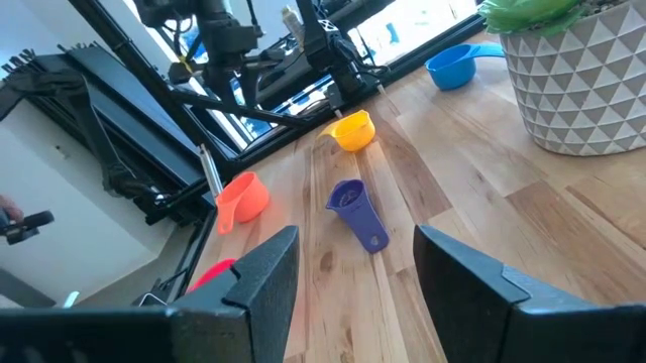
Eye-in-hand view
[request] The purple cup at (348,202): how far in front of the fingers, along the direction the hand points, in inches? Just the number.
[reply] 12.0
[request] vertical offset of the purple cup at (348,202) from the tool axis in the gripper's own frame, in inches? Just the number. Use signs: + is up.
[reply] -4.8
